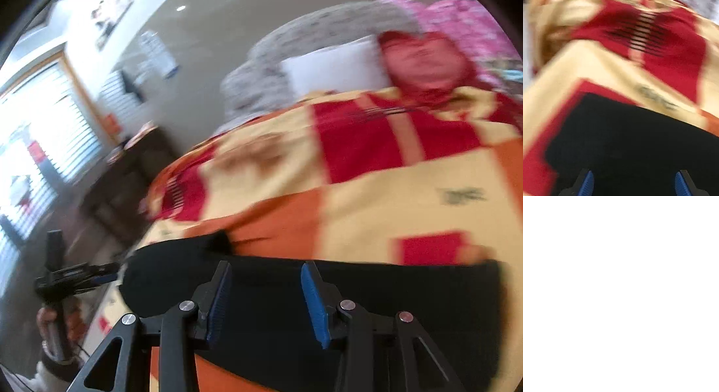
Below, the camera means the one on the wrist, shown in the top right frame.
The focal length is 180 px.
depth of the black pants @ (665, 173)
15.5 centimeters
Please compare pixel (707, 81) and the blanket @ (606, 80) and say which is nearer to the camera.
the blanket @ (606, 80)
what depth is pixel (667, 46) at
30.3 centimeters
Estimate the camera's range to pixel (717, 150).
18.3 centimeters
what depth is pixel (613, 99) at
22.4 centimeters
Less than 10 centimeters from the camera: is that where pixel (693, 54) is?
nope
